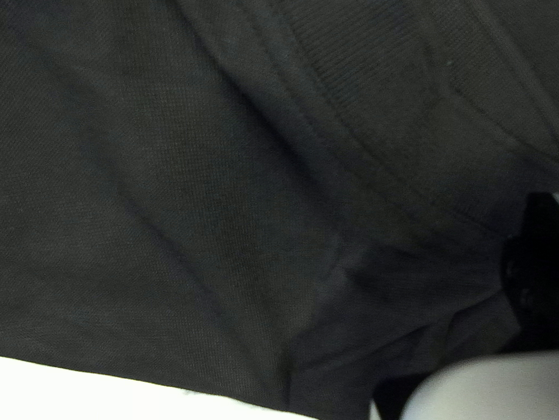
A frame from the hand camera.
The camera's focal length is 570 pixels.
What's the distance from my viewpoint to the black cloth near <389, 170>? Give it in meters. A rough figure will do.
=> Close to 0.16 m.
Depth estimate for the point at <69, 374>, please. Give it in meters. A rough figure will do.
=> Maybe 0.21 m.
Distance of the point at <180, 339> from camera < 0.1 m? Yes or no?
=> no
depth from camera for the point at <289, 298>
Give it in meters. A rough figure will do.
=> It's about 0.19 m away.
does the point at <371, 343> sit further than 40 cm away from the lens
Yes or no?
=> no
